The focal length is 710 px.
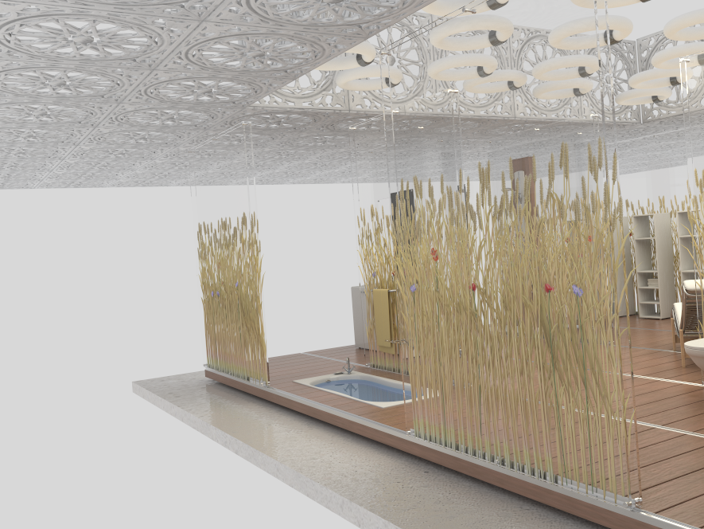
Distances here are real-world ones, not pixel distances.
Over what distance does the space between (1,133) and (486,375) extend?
610cm

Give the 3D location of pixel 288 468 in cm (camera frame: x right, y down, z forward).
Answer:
(-43, 139, 485)

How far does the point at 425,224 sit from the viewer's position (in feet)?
14.5

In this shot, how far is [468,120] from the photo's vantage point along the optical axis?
13.1ft

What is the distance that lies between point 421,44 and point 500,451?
246 centimetres

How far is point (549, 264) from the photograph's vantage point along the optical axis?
3.54 m

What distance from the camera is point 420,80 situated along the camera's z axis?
4350mm

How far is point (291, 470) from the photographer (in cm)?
481

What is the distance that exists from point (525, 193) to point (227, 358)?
488cm

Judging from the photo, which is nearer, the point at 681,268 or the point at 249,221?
the point at 249,221

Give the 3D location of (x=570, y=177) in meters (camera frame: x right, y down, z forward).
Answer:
(1.05, -0.42, 3.37)

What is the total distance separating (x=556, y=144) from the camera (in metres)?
3.43

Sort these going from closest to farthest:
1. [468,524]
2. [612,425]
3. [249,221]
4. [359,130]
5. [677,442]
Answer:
1. [612,425]
2. [468,524]
3. [677,442]
4. [249,221]
5. [359,130]

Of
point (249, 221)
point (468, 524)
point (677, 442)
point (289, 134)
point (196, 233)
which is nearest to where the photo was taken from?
point (468, 524)

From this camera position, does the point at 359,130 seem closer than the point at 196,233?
Yes

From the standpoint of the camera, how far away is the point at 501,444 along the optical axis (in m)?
3.95

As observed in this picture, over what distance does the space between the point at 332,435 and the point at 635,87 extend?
5811mm

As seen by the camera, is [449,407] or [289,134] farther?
[289,134]

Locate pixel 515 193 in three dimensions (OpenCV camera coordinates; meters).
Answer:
(0.86, -0.38, 3.71)

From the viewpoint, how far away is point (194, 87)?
6.16 meters

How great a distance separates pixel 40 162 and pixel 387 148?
22.6 feet

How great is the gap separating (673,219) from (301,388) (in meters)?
6.16

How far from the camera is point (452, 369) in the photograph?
429 centimetres
